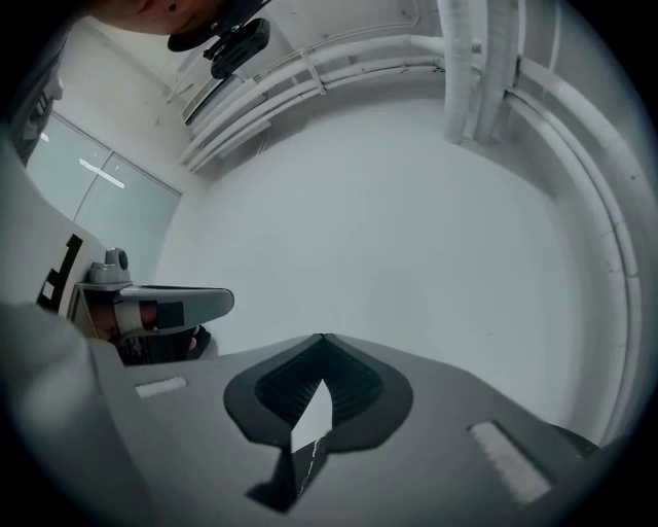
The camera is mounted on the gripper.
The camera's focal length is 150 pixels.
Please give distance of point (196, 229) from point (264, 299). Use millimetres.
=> 1440 millimetres.
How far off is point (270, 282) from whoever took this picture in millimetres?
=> 773 millimetres.
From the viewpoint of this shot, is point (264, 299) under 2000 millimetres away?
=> Yes.
